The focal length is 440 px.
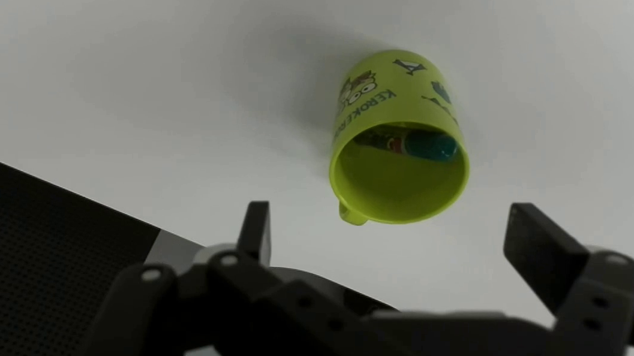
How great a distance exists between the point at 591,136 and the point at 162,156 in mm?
362

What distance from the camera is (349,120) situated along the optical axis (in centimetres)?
27.1

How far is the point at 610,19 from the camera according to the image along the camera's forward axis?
291mm

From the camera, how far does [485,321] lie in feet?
0.32

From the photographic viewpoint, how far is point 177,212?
0.45 metres

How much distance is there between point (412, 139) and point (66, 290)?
2.086ft

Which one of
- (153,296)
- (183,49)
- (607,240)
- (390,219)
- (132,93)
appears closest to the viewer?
(153,296)

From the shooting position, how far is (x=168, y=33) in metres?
0.32

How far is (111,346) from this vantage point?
3.36 inches

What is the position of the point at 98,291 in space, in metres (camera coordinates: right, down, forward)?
(-0.348, 0.181, 0.700)

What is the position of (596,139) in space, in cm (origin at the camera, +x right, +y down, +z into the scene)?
(22.0, -3.0, 35.2)

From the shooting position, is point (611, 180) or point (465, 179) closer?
point (465, 179)

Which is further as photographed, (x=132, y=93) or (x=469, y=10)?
(x=132, y=93)

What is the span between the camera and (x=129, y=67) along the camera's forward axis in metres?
0.34

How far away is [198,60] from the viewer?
33.6 centimetres

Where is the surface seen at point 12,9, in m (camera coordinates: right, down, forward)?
(-0.229, -0.127, 0.323)

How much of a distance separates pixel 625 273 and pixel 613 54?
0.840 ft

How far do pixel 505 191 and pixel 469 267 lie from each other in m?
0.11

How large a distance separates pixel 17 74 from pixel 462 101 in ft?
1.19

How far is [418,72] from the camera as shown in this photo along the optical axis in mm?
291

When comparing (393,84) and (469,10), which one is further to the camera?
(469,10)

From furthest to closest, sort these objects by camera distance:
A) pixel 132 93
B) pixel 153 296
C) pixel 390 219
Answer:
pixel 132 93 → pixel 390 219 → pixel 153 296

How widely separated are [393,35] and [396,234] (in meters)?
0.21
